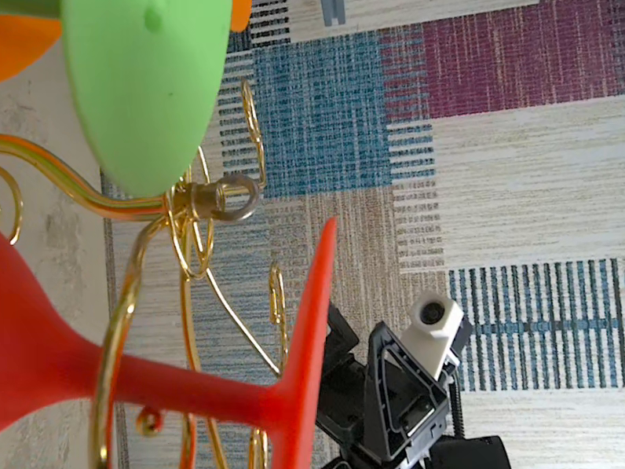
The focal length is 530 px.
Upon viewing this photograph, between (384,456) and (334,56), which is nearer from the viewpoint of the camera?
(384,456)

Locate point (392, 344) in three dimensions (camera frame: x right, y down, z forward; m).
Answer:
(0.051, 0.068, 0.360)

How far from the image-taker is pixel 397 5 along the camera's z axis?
2.552ft

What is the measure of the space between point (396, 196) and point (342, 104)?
0.150m

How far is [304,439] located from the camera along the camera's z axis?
0.285 feet

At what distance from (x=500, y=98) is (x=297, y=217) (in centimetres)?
32.6

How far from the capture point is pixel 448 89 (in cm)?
76.9

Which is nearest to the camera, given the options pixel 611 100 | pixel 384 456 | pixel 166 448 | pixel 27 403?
pixel 27 403

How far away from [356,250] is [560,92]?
345 mm

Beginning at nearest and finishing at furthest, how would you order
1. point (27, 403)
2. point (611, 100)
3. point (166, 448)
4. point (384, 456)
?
point (27, 403) → point (384, 456) → point (611, 100) → point (166, 448)

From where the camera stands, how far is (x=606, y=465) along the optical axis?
75.1cm

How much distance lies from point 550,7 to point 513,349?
446 mm

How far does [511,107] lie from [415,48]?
155 mm

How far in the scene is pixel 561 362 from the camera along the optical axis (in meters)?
0.753

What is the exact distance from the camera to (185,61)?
0.129 meters

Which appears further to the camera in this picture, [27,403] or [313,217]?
[313,217]

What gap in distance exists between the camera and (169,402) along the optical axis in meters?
0.098

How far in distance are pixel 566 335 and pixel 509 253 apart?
0.126 meters

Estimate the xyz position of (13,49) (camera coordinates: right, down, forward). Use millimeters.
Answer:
(-125, -72, 207)

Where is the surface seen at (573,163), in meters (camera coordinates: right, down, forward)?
(0.349, -0.091, 0.748)

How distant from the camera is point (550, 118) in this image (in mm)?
753

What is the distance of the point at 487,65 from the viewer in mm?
764
